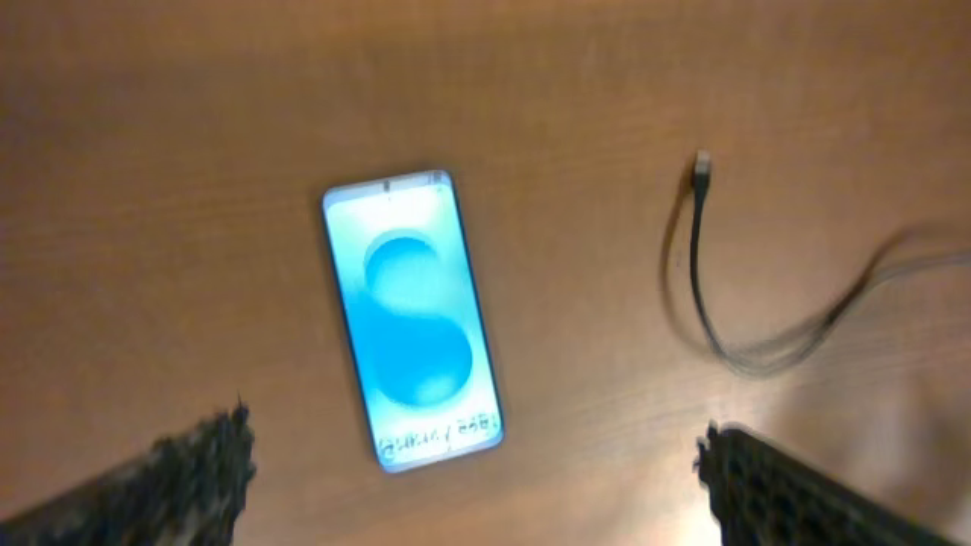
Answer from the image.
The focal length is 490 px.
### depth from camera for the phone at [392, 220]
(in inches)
11.2 in

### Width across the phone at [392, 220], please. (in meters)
0.076 m

